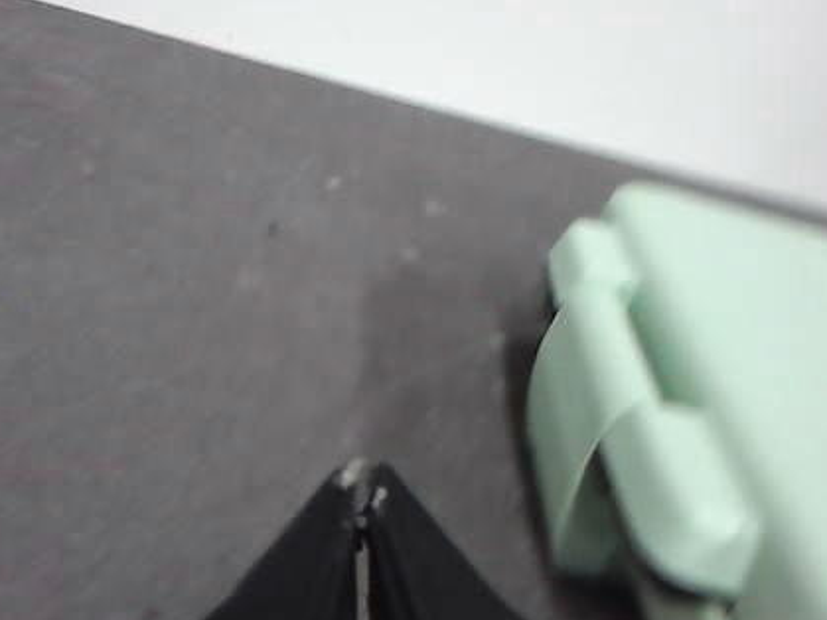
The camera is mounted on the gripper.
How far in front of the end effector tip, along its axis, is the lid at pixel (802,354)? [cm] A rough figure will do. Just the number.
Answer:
17
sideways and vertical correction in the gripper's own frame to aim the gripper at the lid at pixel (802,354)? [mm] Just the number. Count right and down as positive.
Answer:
144, 56
